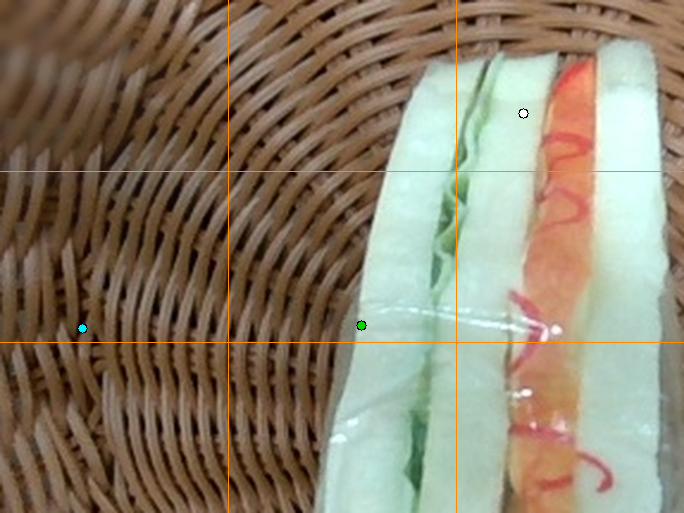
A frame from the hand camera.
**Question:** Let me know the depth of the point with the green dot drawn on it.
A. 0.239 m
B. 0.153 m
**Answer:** B.

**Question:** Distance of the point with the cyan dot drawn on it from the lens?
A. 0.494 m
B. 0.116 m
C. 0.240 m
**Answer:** C.

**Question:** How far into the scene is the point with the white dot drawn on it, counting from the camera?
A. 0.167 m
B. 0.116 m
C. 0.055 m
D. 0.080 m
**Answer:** A.

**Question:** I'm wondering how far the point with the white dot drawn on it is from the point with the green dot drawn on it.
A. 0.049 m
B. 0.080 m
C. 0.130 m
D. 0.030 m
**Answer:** A.

